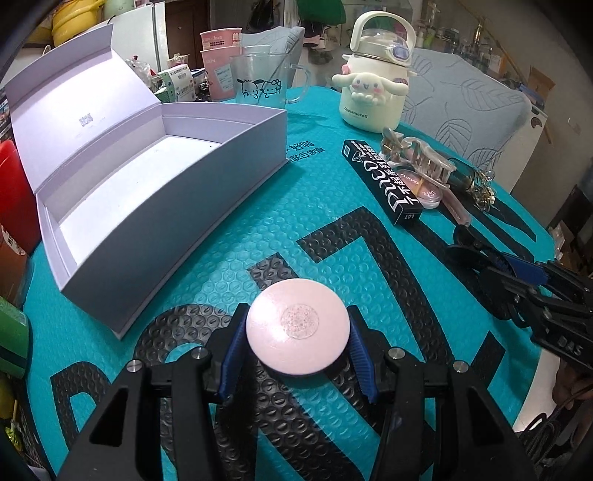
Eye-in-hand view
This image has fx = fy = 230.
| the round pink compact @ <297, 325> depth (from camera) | 4.0 inches |
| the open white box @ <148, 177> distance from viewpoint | 8.2 inches |
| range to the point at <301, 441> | 3.3 inches |
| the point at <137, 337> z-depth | 4.3 inches |
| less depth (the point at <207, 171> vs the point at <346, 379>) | the point at <346, 379> |
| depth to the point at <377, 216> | 7.0 inches |
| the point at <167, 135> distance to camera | 10.9 inches |
